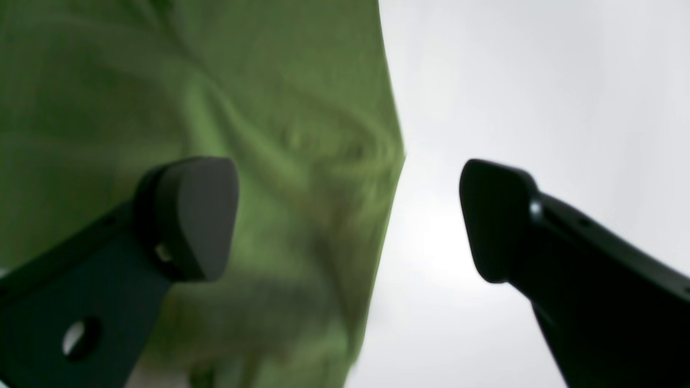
measured depth of the surface at (540,41) = 0.245 metres
3D distance between the surface at (383,305) and the surface at (540,41) = 0.252 metres
the surface at (228,34) distance from viewpoint = 0.226 metres
the surface at (228,34) / the surface at (321,123) distance = 0.099 metres
range to the surface at (97,145) = 0.210 metres
